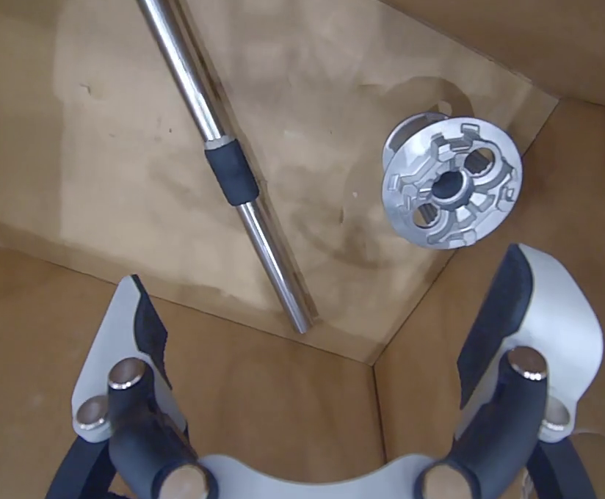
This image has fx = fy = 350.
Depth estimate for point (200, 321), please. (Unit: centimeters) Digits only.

25

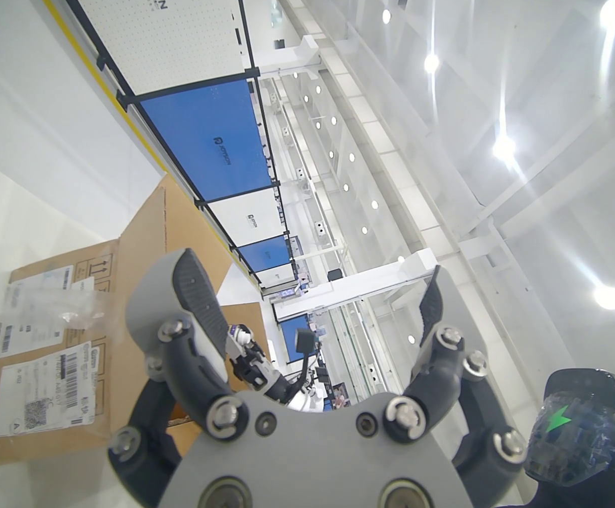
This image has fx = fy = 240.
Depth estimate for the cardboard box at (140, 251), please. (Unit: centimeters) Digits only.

27

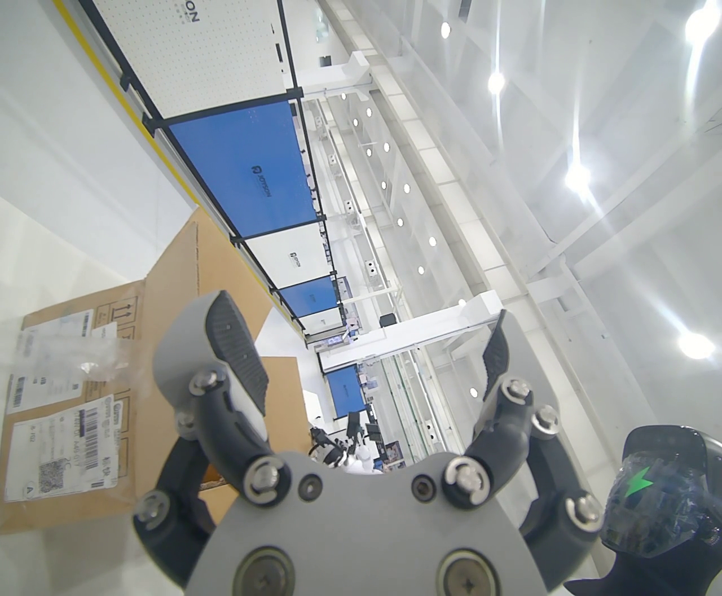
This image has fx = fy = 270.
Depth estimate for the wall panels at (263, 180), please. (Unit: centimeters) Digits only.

255

